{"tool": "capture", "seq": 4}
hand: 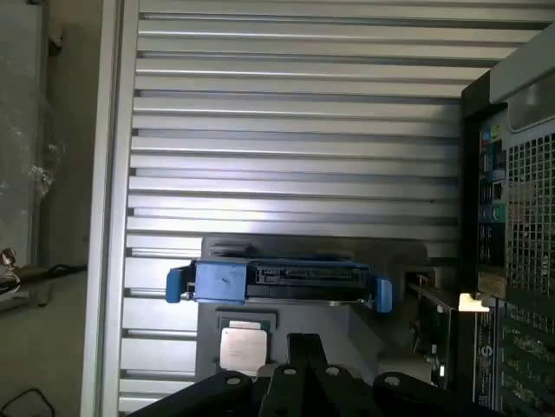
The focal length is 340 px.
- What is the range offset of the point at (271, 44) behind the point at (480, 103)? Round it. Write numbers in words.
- Five centimetres.
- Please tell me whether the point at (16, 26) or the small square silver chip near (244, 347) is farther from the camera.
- The point at (16, 26).
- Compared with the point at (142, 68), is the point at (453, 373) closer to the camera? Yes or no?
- Yes.
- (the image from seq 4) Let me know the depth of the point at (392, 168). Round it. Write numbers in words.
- Thirty-three centimetres.
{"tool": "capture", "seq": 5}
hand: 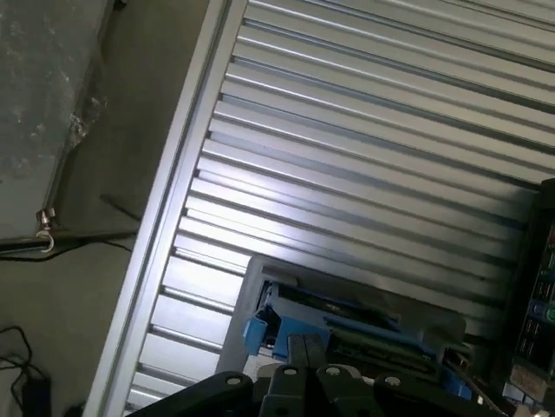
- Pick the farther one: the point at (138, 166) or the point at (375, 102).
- The point at (138, 166).
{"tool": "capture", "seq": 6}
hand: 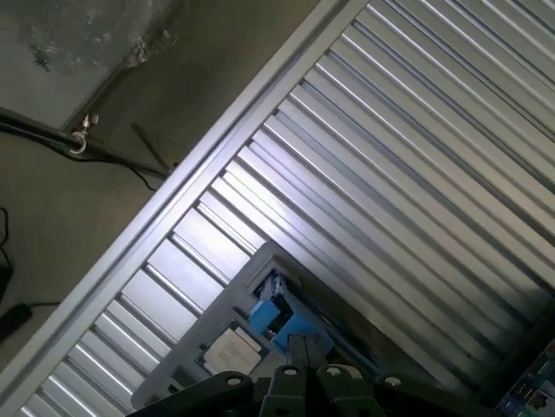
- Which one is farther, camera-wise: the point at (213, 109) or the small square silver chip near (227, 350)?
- The point at (213, 109).
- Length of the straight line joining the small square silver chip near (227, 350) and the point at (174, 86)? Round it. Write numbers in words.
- One hundred ten centimetres.
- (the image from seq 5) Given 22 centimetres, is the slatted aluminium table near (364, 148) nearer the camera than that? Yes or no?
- No.
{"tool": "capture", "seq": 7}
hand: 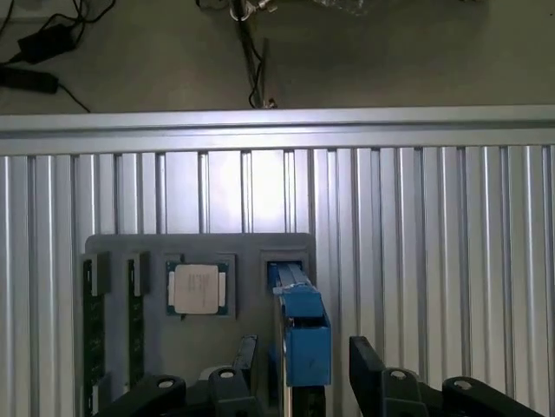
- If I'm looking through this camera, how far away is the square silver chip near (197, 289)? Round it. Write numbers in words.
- Twenty-nine centimetres.
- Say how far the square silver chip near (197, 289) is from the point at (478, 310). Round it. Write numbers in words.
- Twenty-five centimetres.
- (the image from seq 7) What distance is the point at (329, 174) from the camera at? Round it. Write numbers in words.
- Thirty-one centimetres.
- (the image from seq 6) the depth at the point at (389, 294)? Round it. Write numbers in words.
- Thirty-three centimetres.
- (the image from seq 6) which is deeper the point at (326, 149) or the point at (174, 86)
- The point at (174, 86).
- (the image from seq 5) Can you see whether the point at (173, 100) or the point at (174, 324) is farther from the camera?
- The point at (173, 100).
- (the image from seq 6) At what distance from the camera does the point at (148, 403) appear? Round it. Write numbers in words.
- Thirty-two centimetres.
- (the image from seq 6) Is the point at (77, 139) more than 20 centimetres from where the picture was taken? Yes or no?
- Yes.
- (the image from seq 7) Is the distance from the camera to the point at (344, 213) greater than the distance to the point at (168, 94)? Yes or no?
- No.
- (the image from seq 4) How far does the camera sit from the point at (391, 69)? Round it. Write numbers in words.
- Thirty-three centimetres.
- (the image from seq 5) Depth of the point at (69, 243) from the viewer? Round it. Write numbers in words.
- Forty-four centimetres.
